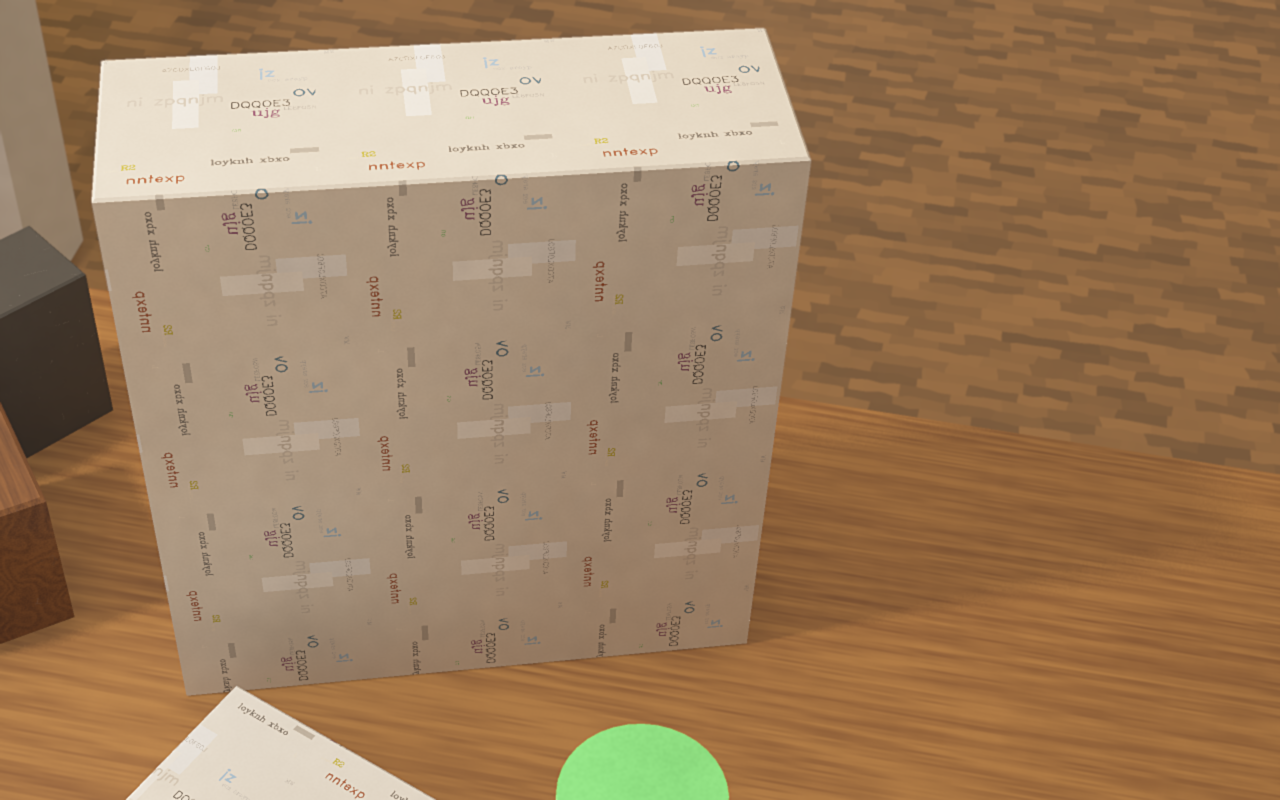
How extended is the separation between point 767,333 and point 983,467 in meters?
0.193

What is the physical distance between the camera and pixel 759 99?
533 millimetres

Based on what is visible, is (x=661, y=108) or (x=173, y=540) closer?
(x=661, y=108)

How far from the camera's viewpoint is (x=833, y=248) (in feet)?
7.253

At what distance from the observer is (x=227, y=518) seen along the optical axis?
57.8cm

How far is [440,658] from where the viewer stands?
640mm

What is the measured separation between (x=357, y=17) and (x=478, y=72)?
2.019 m

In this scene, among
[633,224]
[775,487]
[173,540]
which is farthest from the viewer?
[775,487]

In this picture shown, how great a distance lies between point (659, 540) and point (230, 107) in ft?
0.629

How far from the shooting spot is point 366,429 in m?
0.561

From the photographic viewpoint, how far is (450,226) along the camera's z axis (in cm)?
51.4

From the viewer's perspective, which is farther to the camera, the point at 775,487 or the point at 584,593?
the point at 775,487

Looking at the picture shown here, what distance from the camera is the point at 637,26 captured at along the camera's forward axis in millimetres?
2506

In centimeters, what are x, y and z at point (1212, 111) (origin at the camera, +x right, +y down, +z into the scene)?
(70.7, -35.6, 243.1)

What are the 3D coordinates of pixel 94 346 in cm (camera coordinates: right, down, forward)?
(-19.4, -1.9, 69.8)

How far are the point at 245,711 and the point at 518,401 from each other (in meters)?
0.129

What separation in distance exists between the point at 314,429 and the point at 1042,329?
5.447 ft

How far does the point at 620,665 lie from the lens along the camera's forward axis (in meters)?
0.651

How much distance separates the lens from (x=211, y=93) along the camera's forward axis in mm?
524

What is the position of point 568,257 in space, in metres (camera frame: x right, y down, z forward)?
(-0.019, -0.038, 0.527)

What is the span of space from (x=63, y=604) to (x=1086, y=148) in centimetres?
190.2

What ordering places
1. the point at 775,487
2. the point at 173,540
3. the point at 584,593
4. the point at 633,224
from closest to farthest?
the point at 633,224, the point at 173,540, the point at 584,593, the point at 775,487

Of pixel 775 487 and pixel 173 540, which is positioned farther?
pixel 775 487
